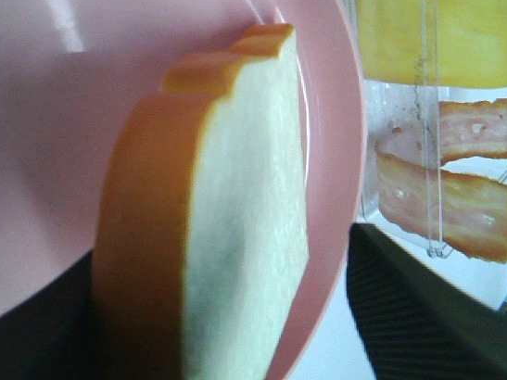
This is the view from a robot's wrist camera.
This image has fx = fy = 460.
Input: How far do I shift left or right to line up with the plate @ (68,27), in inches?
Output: left 2.0 inches
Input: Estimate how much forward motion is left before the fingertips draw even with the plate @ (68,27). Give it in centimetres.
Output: 3.9 centimetres
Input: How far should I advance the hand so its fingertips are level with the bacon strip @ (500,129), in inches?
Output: 8.0 inches
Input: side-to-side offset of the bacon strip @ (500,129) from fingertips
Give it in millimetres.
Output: right 186 millimetres
